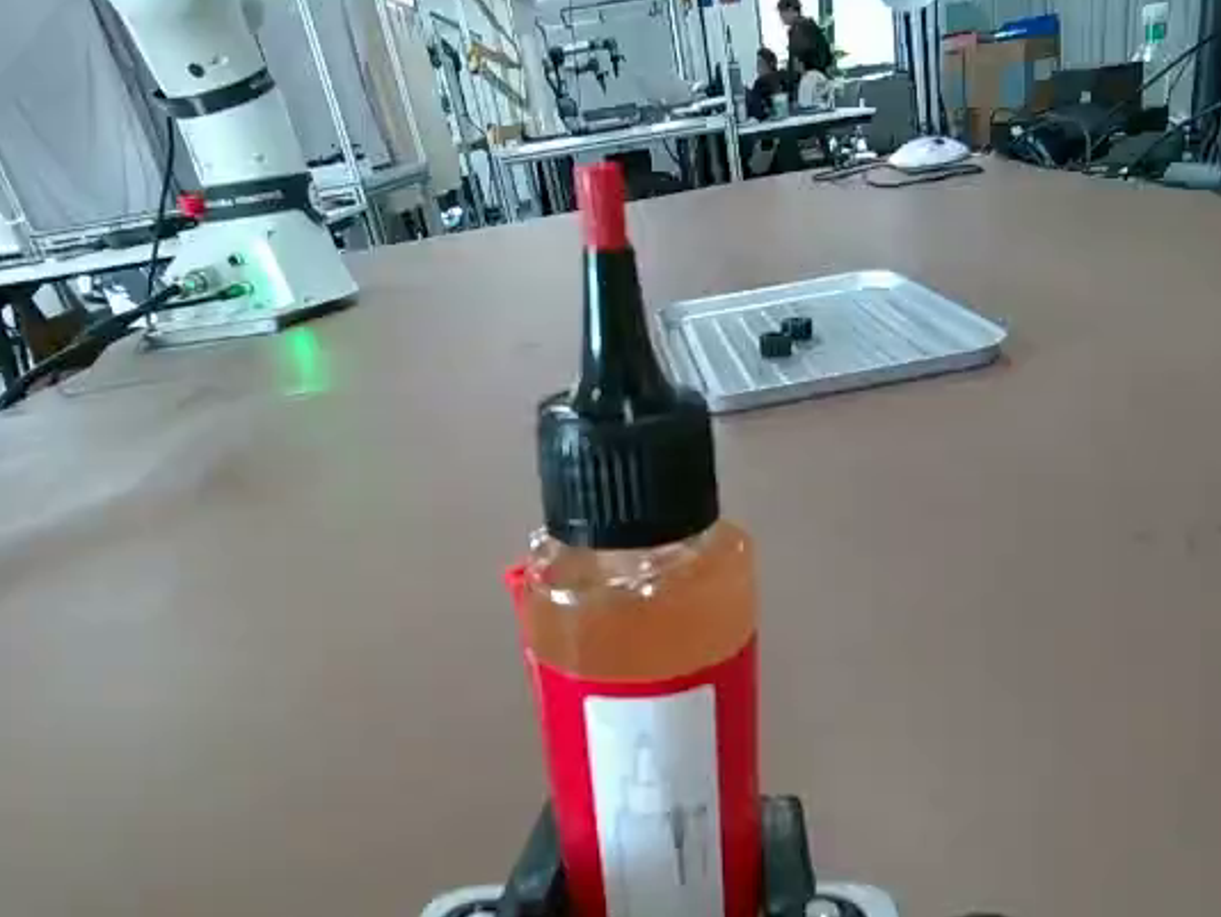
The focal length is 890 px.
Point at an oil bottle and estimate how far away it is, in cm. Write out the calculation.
Location: (636, 581)
Edge pixels: (523, 618), (754, 612)
Apparent span = sqrt((754 - 523)**2 + (618 - 612)**2) = 231 px
True span ~ 2.9 cm
Distance from the camera = focal length * true span / apparent span = 890 * 2.9 / 231 = 11.2 cm
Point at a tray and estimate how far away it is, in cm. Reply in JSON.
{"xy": [886, 330], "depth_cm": 60.4}
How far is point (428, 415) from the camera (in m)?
0.598
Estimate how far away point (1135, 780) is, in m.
0.220
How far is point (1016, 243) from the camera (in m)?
0.818
